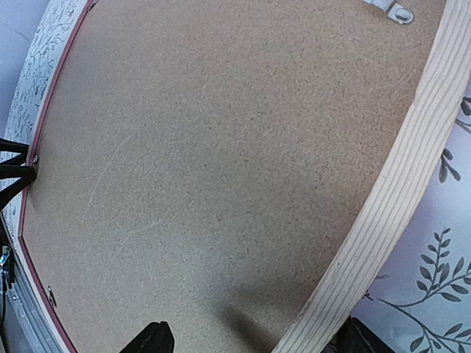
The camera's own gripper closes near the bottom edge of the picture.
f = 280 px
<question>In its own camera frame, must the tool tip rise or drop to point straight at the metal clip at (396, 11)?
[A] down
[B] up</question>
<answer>[B] up</answer>
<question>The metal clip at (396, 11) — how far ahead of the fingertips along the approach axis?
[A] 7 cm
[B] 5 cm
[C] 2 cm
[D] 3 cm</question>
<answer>[B] 5 cm</answer>
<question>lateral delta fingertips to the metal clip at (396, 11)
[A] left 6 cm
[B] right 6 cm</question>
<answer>[B] right 6 cm</answer>
